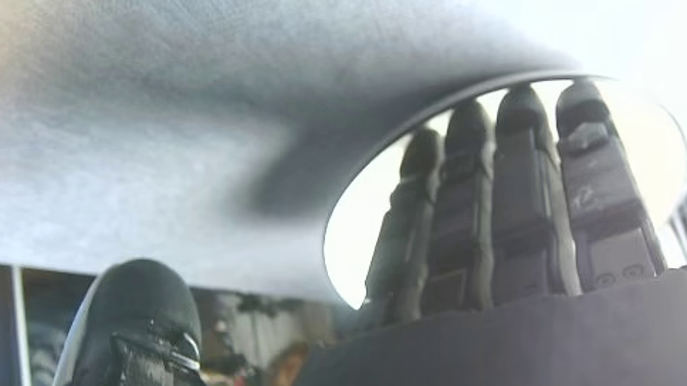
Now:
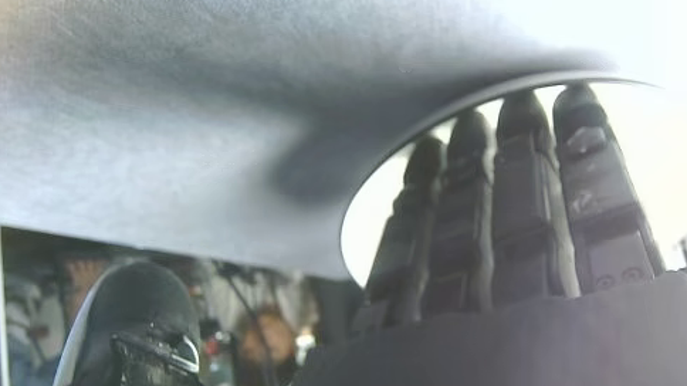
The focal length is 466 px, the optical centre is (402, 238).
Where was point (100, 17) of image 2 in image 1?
[65, 53]
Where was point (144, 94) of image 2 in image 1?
[120, 124]
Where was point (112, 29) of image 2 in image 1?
[78, 63]
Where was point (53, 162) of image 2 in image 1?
[47, 198]
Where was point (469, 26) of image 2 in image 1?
[417, 33]
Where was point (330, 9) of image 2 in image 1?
[277, 27]
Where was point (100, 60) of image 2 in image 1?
[72, 94]
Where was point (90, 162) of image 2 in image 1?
[82, 195]
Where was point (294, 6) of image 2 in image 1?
[243, 27]
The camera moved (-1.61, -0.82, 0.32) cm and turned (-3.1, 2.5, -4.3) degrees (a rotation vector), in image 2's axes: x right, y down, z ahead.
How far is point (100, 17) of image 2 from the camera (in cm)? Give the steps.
In image 1: (65, 53)
Lens distortion: small
Corrected for the turn = (65, 53) rotated by (3.1, -2.5, 4.3) degrees = (41, -11)
Shift in x = 41 − 100 = -59 px
Pixels from centre = 41 − 402 = -361 px
Depth = (focal length × move right − pixels from centre × move ahead) ÷ shift = (466 × (-1.61) − (-361) × 0.32) ÷ (-59) = (-750.26 − (-115.52)) ÷ (-59) = -634.74 ÷ (-59) = 10.8 cm
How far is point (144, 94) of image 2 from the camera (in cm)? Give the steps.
In image 1: (120, 124)
Lens distortion: small
Corrected for the turn = (120, 124) rotated by (3.1, -2.5, 4.3) degrees = (97, 71)
Shift in x = 97 − 144 = -47 px
Pixels from centre = 97 − 402 = -305 px
Depth = (focal length × move right − pixels from centre × move ahead) ÷ shift = (466 × (-1.61) − (-305) × 0.32) ÷ (-47) = (-750.26 − (-97.6)) ÷ (-47) = -652.66 ÷ (-47) = 13.9 cm
